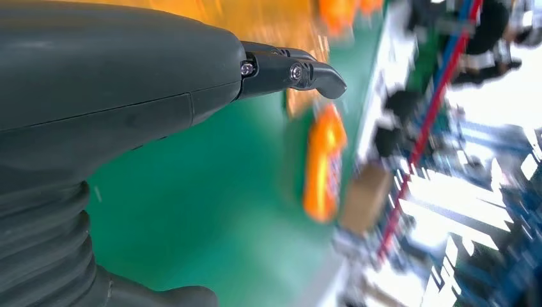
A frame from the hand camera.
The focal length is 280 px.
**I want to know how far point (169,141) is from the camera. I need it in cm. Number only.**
31.1

